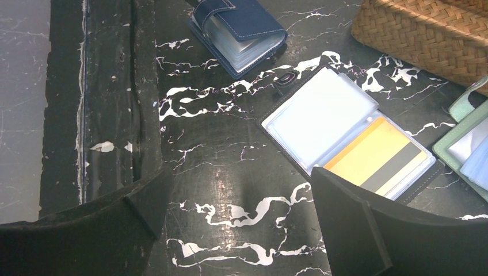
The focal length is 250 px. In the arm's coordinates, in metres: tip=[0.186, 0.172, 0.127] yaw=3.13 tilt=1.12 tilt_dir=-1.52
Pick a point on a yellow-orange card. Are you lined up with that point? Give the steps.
Yellow-orange card: pixel (381, 156)
Going straight down, the gripper lands at: (256, 185)
Gap right in the picture ≈ 0.122 m
Gap up in the picture ≈ 0.023 m
Picture right, in the arm's axes = (cos(yaw), sin(yaw)) = (cos(3.13), sin(3.13)) = (-1.000, 0.012)
Picture up, in the arm's axes = (-sin(yaw), cos(yaw)) = (-0.012, -1.000)
Move = gap right * picture right + gap up * picture up = 0.122 * (-1.000, 0.012) + 0.023 * (-0.012, -1.000) = (-0.122, -0.022) m
Goal = tip + move = (0.186, 0.172) + (-0.122, -0.022) = (0.064, 0.150) m
Length of the move = sqrt((-0.122)^2 + (-0.022)^2) = 0.124 m
Lined up (within 0.02 m)? 0.124 >= 0.02, so no
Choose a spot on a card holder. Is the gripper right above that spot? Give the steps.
Card holder: pixel (329, 129)
Going straight down, the gripper lands at: (256, 185)
Gap right in the picture ≈ 0.076 m
Gap up in the picture ≈ 0.053 m
Picture right, in the arm's axes = (cos(yaw), sin(yaw)) = (cos(3.13), sin(3.13)) = (-1.000, 0.012)
Picture up, in the arm's axes = (-sin(yaw), cos(yaw)) = (-0.012, -1.000)
Move = gap right * picture right + gap up * picture up = 0.076 * (-1.000, 0.012) + 0.053 * (-0.012, -1.000) = (-0.077, -0.052) m
Goal = tip + move = (0.186, 0.172) + (-0.077, -0.052) = (0.109, 0.120) m
Length of the move = sqrt((-0.077)^2 + (-0.052)^2) = 0.093 m
Lined up (within 0.02 m)? 0.093 >= 0.02, so no
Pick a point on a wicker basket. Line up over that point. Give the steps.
Wicker basket: pixel (429, 31)
Going straight down, the gripper lands at: (256, 185)
Gap right in the picture ≈ 0.157 m
Gap up in the picture ≈ 0.122 m
Picture right, in the arm's axes = (cos(yaw), sin(yaw)) = (cos(3.13), sin(3.13)) = (-1.000, 0.012)
Picture up, in the arm's axes = (-sin(yaw), cos(yaw)) = (-0.012, -1.000)
Move = gap right * picture right + gap up * picture up = 0.157 * (-1.000, 0.012) + 0.122 * (-0.012, -1.000) = (-0.158, -0.120) m
Goal = tip + move = (0.186, 0.172) + (-0.158, -0.120) = (0.028, 0.052) m
Length of the move = sqrt((-0.158)^2 + (-0.120)^2) = 0.198 m
Lined up to begin with (within 0.02 m)? 0.198 >= 0.02, so no
